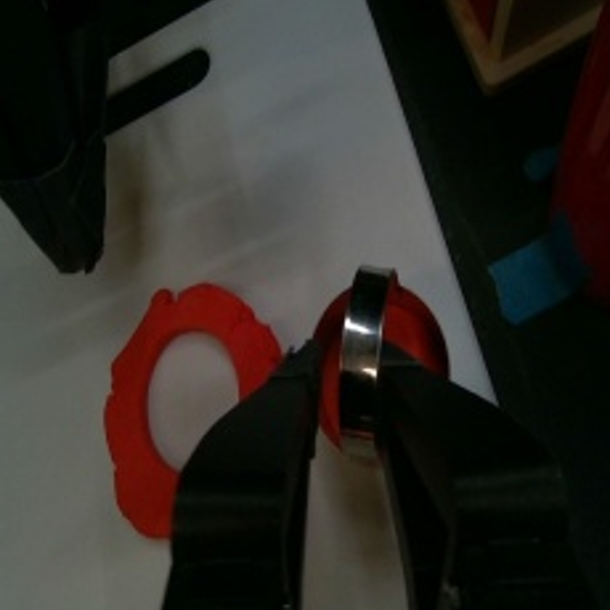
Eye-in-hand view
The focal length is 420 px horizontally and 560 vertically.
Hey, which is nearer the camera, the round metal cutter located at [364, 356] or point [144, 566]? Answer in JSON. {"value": "round metal cutter located at [364, 356]"}
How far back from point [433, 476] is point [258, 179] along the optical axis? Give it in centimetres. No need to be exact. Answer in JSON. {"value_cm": 15}
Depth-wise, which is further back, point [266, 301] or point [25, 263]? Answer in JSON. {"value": "point [25, 263]"}
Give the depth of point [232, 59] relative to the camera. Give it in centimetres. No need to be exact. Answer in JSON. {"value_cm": 25}
